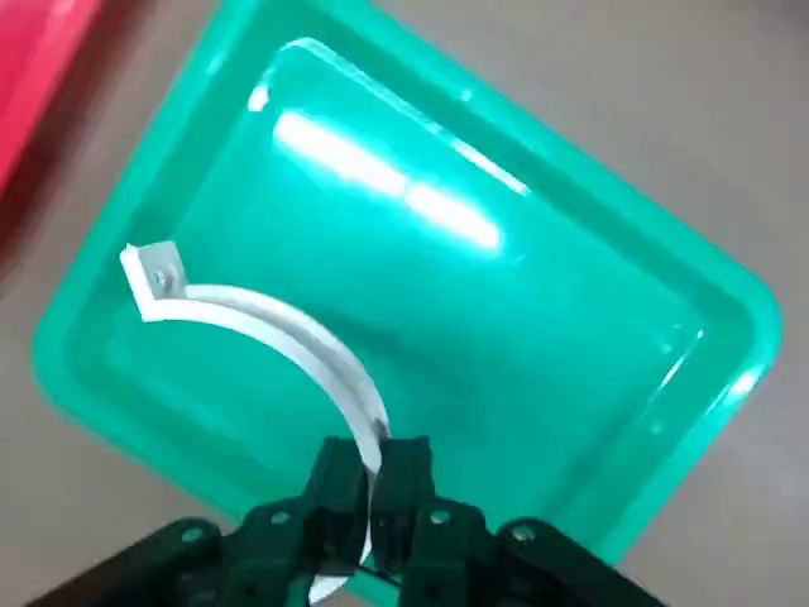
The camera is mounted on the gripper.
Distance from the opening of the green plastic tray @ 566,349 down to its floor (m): 0.024
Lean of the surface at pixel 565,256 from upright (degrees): 90
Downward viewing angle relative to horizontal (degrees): 83
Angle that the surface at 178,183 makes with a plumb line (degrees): 28
